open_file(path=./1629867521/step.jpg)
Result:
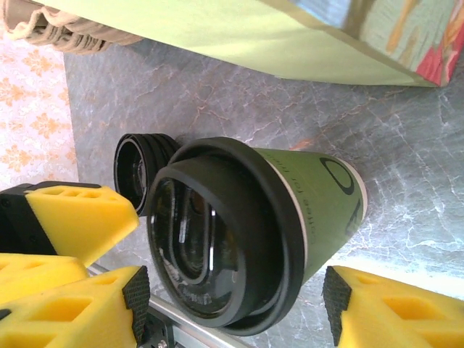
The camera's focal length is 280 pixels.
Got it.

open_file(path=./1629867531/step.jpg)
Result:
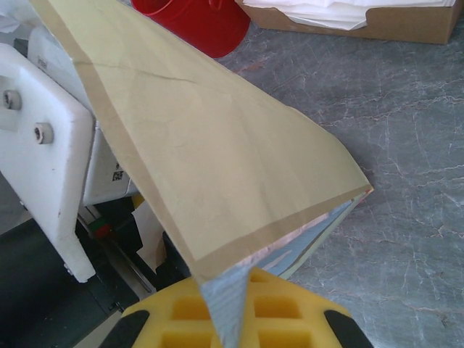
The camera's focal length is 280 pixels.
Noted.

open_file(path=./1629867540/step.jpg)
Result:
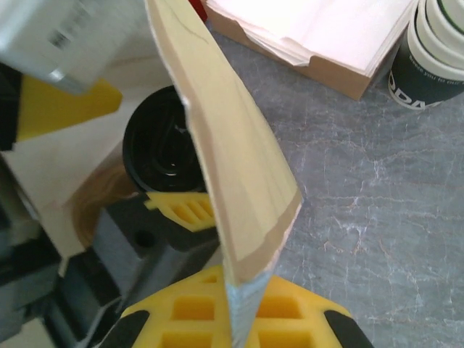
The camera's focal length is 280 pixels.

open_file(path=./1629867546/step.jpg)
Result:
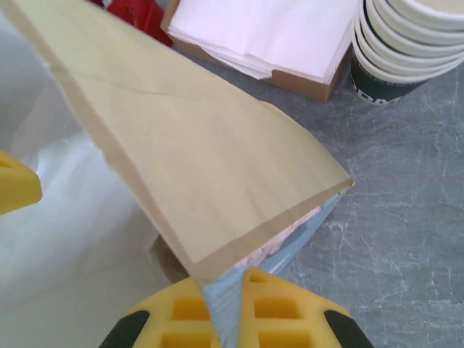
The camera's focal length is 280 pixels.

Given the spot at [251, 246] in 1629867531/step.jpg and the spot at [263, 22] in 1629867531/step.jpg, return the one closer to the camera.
the spot at [251, 246] in 1629867531/step.jpg
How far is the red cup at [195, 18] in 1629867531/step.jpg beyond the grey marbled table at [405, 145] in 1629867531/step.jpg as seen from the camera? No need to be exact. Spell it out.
five centimetres
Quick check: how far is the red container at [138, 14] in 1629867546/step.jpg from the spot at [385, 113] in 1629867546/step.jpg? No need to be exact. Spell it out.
twenty-nine centimetres
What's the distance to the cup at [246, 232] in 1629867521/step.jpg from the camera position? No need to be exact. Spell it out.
ten centimetres
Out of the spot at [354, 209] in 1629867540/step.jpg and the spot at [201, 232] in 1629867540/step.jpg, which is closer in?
the spot at [201, 232] in 1629867540/step.jpg
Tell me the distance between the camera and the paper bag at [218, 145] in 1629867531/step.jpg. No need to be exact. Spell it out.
eight centimetres
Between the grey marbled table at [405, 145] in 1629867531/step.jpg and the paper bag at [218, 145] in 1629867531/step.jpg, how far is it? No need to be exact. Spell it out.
twenty-four centimetres
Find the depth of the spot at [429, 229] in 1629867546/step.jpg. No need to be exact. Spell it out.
twenty-nine centimetres
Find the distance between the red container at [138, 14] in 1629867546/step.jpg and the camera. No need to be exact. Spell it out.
thirty-one centimetres
